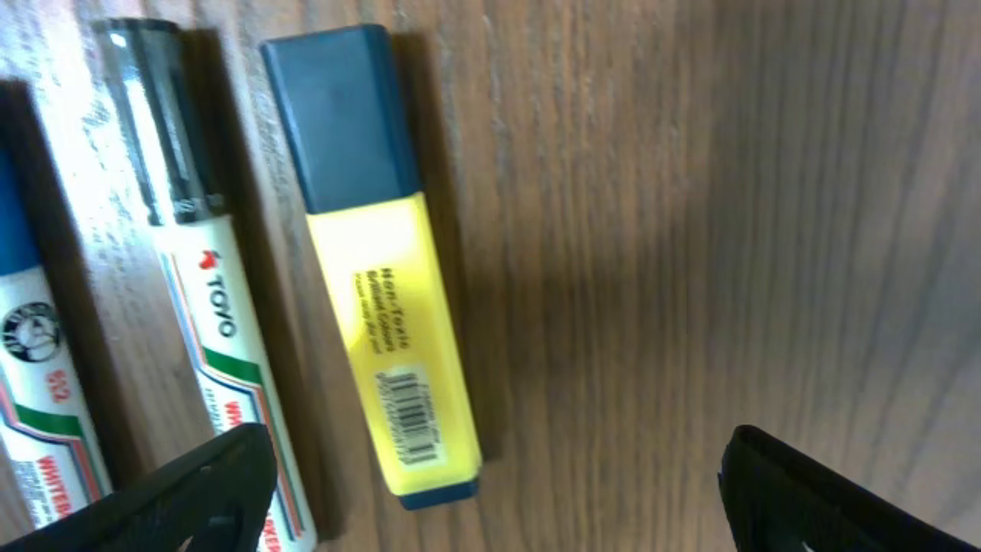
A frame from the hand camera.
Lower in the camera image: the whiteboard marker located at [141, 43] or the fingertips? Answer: The fingertips are lower in the camera image.
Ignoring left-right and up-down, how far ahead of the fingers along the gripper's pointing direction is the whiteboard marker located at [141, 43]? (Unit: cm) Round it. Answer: The whiteboard marker located at [141, 43] is 3 cm ahead.
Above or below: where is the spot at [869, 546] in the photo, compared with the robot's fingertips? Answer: In the photo, the spot at [869, 546] is below the robot's fingertips.
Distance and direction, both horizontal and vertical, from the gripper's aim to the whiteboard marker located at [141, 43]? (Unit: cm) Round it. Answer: Move the gripper 7 cm to the left and 7 cm up.
